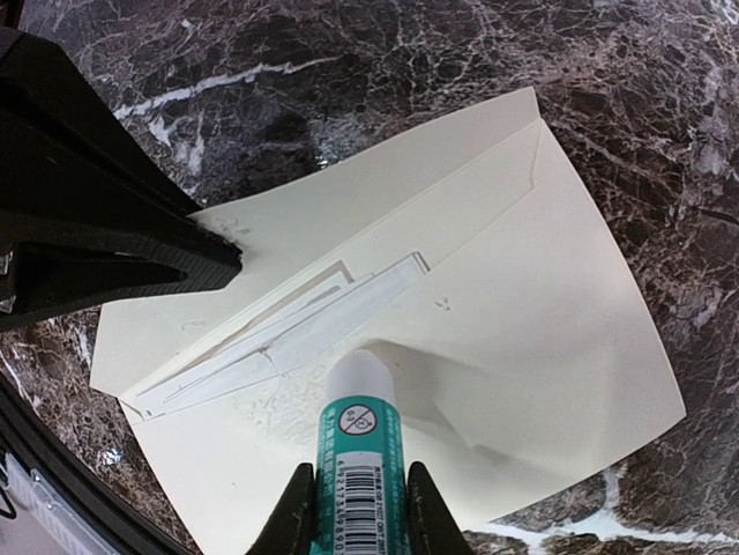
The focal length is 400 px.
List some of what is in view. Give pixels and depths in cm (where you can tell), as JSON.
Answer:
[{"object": "letter", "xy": [335, 311], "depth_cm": 13.0}, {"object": "table", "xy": [693, 116]}, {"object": "envelope", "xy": [543, 301], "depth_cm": 11.1}, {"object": "glue stick", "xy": [360, 430], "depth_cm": 8.8}]

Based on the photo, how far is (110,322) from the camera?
14.5 centimetres

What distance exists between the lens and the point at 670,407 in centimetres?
9.9

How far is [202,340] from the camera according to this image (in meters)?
0.146

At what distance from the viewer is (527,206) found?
11.1 cm

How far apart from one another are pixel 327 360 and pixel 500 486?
7.5 centimetres

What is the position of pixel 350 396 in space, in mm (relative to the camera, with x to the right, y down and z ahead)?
(-2, 30, 98)

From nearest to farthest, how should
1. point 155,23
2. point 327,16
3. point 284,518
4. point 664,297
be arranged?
1. point 284,518
2. point 664,297
3. point 327,16
4. point 155,23

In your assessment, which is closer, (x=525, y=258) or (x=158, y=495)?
(x=525, y=258)

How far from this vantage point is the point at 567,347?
109 millimetres

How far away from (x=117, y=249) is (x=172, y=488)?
0.146 metres

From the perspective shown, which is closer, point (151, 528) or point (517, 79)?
point (517, 79)

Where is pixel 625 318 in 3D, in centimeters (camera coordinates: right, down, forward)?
(8.3, 1.3, 10.4)

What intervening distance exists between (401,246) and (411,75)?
0.059 meters

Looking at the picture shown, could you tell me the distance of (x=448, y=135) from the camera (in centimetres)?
11.6

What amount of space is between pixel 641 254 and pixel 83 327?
0.822 ft

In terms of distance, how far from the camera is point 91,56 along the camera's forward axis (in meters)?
0.175

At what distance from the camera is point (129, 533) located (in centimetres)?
17.9
